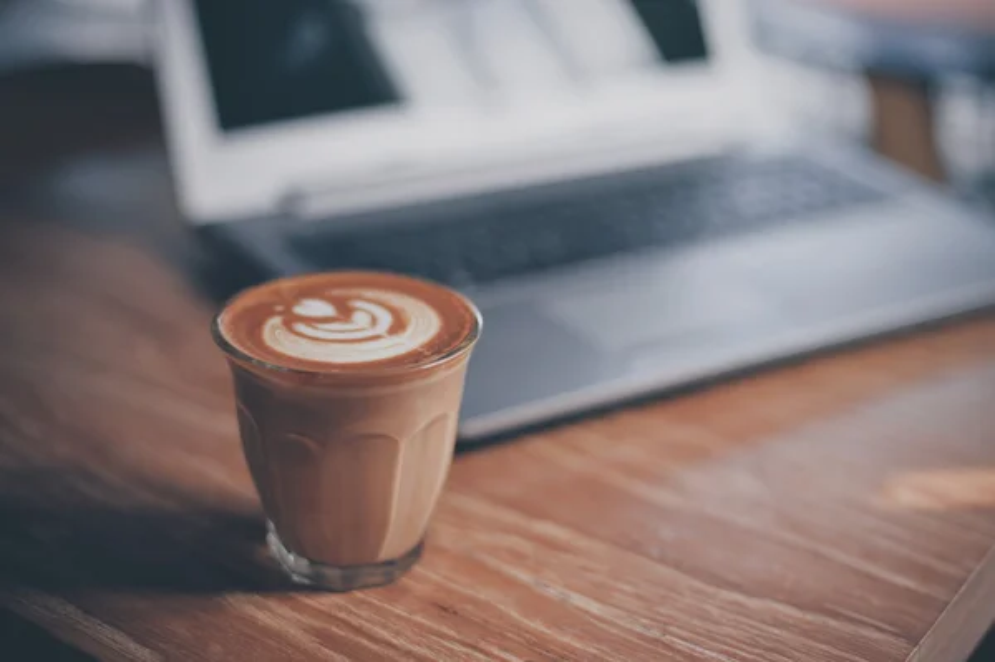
Operator: How far is the glass cup from me, looking through this camera? (Unit: millimeters)
Robot: ~460 mm
Operator: What's the distance between the laptop keyboard seen at 584,221 and the glass rim seen at 350,372? (Unit: millimeters)
Robot: ~287 mm
Operator: depth from camera for the glass rim
(Unit: millimeters)
Robot: ~442 mm
Operator: delta depth the laptop keyboard seen at 584,221 vs the point at 388,427? (Unit: millimeters)
Robot: ~252 mm
Operator: How much farther than the point at 40,501 is the point at 319,65 from the camera? (Unit: millimeters)
Robot: ~196 mm
Operator: From this vantage point, how far off is the point at 816,541? (Unit: millimeters)
Robot: ~515 mm
